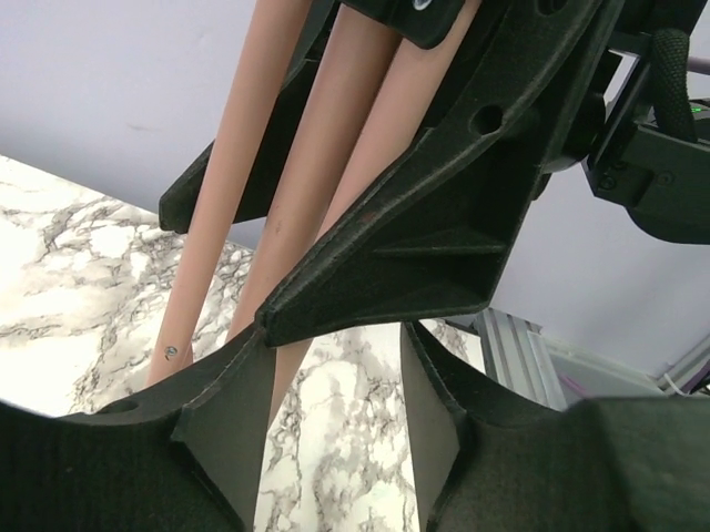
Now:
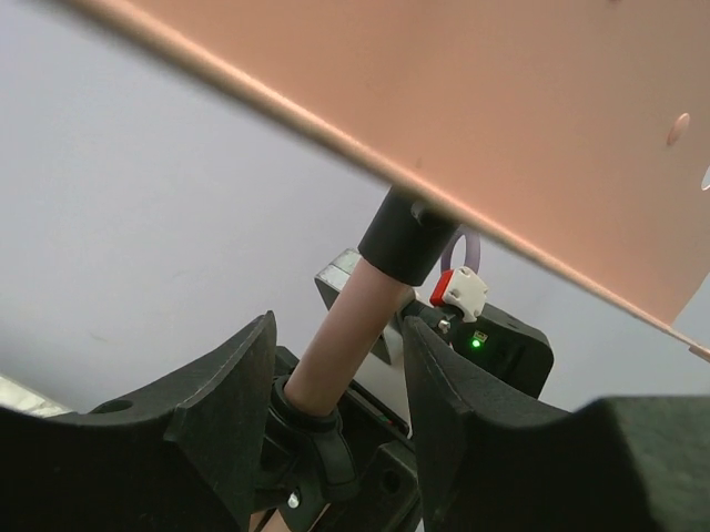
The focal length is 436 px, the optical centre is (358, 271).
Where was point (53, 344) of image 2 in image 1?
[95, 141]
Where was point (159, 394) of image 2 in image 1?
on the gripper
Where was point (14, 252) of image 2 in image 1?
[19, 35]
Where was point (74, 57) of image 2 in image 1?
out of view
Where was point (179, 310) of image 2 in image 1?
[212, 81]
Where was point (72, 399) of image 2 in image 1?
[131, 196]
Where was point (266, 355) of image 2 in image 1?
on the gripper
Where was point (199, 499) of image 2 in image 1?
on the gripper
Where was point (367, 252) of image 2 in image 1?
moved
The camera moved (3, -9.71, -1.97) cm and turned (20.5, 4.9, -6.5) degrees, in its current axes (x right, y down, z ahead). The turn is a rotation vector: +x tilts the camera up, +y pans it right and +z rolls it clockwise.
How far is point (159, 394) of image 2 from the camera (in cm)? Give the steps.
Same point in image 1: it moves with the camera, so can't triangulate
Depth ~ 8.2 cm
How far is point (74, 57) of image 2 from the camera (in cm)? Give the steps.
Same point in image 1: out of view, so can't triangulate
Depth ~ 45.5 cm
